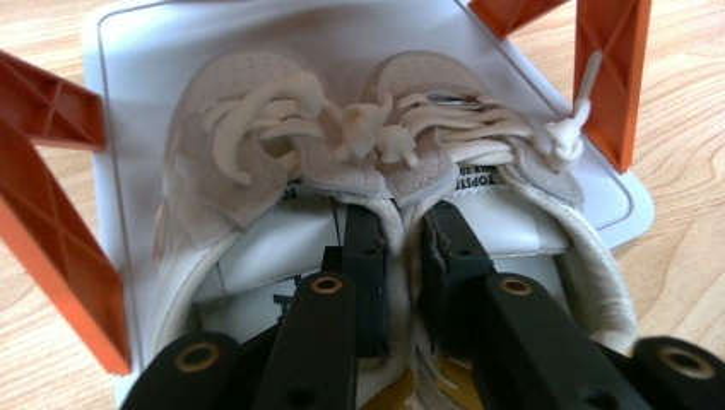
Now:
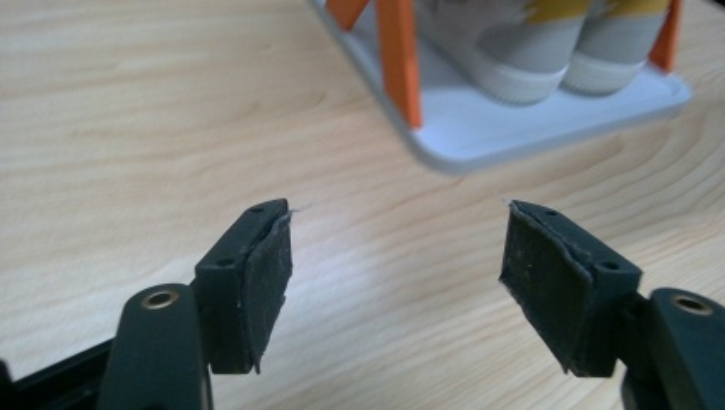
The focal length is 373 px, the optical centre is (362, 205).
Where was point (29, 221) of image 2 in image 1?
out of view
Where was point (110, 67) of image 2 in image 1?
out of view
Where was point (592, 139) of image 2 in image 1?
hidden
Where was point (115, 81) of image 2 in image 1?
out of view
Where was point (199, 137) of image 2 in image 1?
out of view
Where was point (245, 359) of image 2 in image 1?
on the gripper
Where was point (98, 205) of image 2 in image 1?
out of view
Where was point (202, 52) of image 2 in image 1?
out of view
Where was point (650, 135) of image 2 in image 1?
hidden
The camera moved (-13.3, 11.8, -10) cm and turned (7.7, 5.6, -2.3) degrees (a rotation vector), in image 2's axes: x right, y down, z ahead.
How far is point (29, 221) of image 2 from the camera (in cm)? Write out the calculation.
In image 1: out of view, so can't triangulate
Estimated depth ~ 16.3 cm
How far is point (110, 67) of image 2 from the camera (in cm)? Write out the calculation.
In image 1: out of view, so can't triangulate
Estimated depth ~ 23.1 cm
